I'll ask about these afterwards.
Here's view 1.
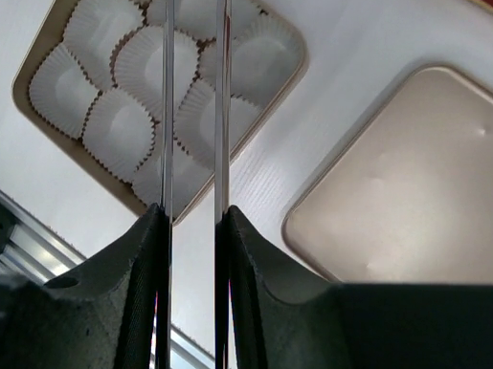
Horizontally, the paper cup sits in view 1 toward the left.
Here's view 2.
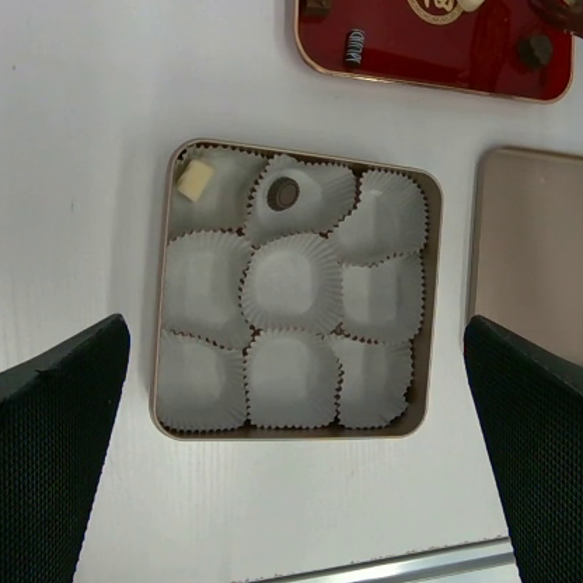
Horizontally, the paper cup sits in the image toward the left.
